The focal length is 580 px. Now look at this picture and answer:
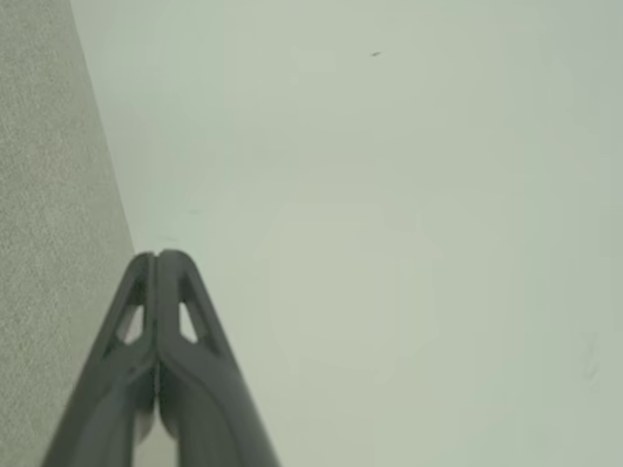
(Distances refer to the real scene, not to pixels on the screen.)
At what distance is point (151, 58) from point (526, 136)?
1.174 ft

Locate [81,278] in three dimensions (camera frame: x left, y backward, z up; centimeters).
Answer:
(15.7, -37.5, -3.1)

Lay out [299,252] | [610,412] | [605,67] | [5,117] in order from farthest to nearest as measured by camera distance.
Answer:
[610,412]
[299,252]
[605,67]
[5,117]

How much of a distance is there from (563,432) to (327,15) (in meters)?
0.526

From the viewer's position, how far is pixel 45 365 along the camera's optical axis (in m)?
0.293

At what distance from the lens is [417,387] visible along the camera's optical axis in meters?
0.670

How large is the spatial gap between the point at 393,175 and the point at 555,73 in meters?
0.157

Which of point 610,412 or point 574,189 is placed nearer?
point 574,189

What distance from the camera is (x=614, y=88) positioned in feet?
1.821

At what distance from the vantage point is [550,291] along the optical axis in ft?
2.098

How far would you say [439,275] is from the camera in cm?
62.1

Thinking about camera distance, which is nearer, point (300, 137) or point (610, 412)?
point (300, 137)

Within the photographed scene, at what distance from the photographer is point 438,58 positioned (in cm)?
59.4

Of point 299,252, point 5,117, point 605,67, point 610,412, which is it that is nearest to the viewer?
point 5,117

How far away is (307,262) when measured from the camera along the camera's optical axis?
62.7 centimetres

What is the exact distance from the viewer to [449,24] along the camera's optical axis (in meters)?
0.584

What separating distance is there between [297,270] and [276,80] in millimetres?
199

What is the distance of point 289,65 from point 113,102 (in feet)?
0.600

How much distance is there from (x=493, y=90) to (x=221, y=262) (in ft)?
1.018

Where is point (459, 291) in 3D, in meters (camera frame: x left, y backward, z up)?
(-0.143, -0.629, -0.059)

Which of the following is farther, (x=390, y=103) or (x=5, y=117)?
(x=390, y=103)

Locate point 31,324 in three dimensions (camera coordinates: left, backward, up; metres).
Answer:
(0.149, -0.283, -0.049)

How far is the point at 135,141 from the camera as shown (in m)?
0.594
